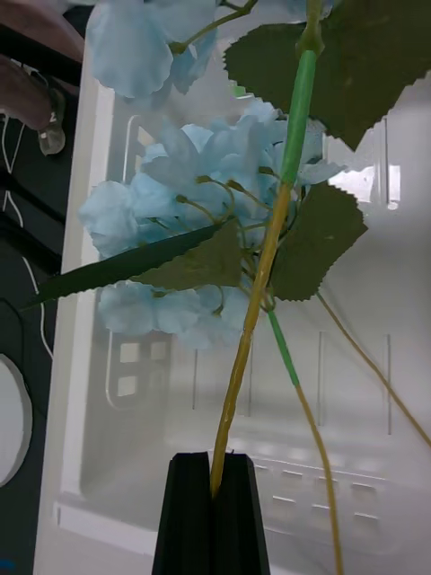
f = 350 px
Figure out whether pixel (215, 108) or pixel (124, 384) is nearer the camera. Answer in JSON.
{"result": "pixel (124, 384)"}
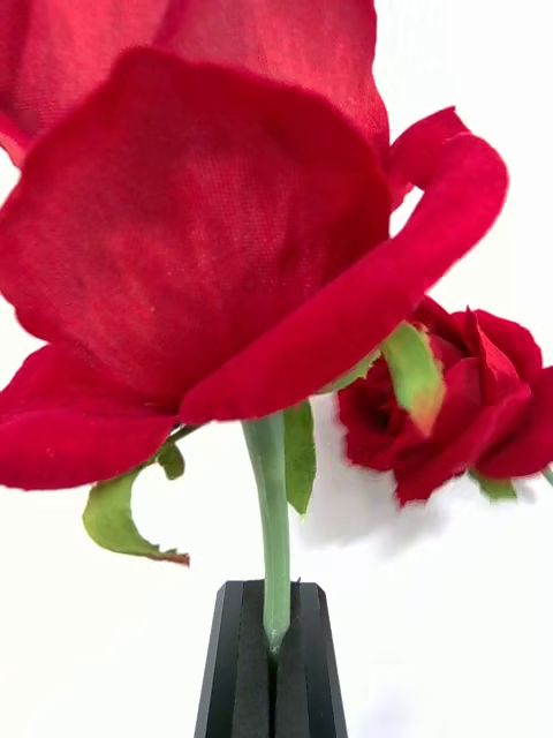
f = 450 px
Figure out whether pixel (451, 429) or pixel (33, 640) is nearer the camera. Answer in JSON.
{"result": "pixel (451, 429)"}
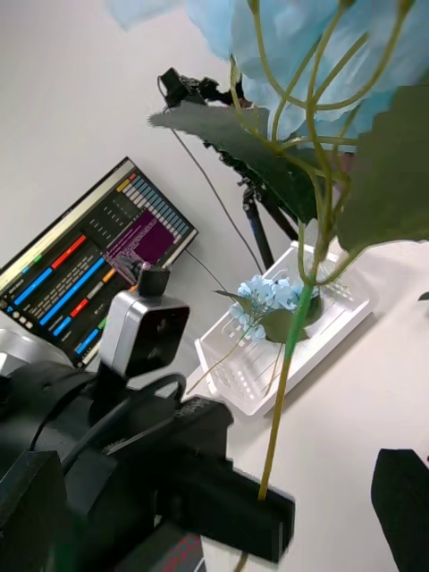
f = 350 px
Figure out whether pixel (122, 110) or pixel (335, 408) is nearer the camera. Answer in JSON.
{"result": "pixel (335, 408)"}
